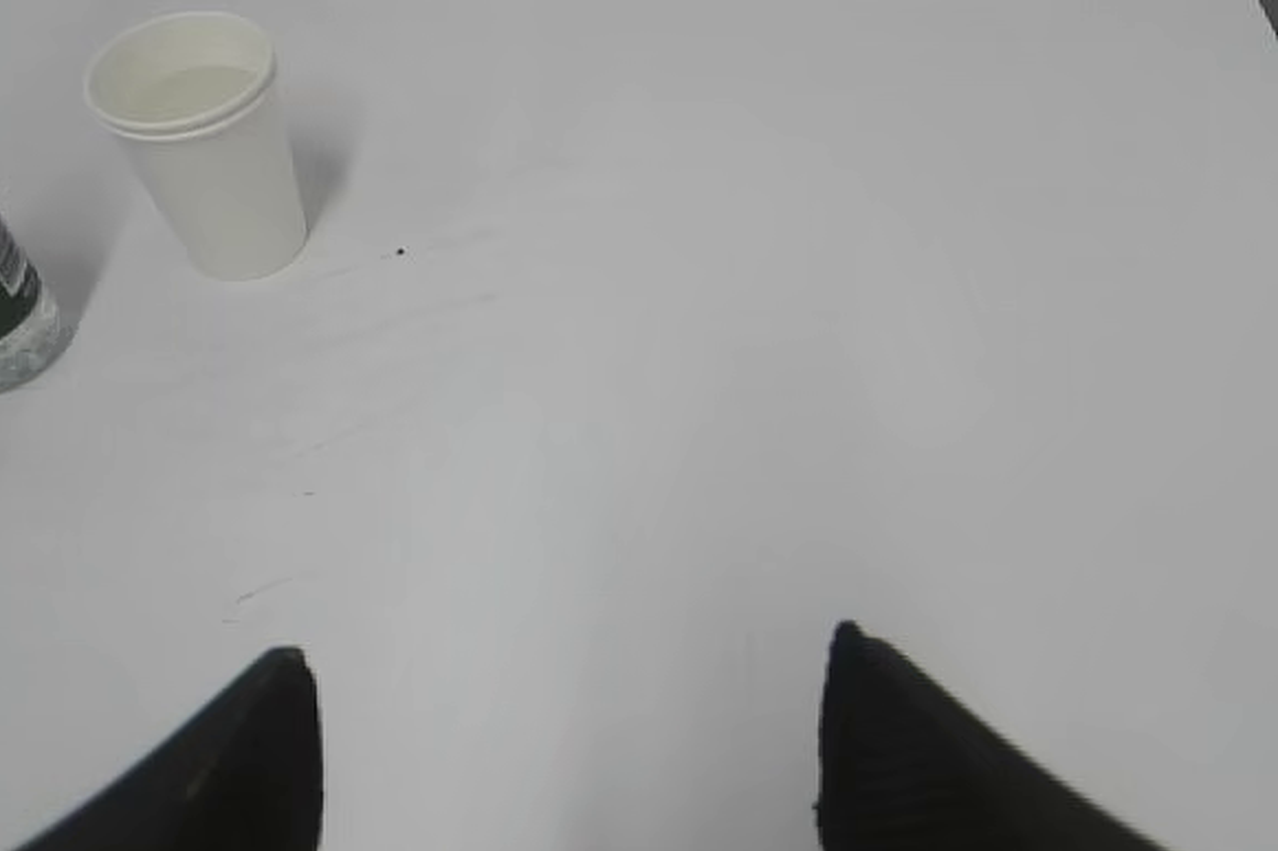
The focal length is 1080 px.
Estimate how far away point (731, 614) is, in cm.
36.6
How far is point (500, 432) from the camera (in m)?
0.42
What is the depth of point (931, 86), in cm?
52.3
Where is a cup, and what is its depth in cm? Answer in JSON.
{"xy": [207, 144], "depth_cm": 40.3}
